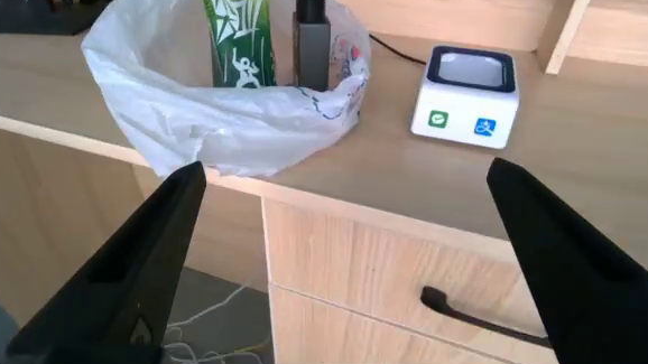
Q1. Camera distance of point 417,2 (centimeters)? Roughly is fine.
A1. about 67 cm

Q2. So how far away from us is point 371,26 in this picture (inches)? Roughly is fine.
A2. about 28 in

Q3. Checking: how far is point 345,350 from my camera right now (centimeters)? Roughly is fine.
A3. about 43 cm

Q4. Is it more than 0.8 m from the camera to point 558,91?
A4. no

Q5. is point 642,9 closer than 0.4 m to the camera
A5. no

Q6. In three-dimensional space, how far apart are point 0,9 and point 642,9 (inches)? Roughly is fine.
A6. about 43 in

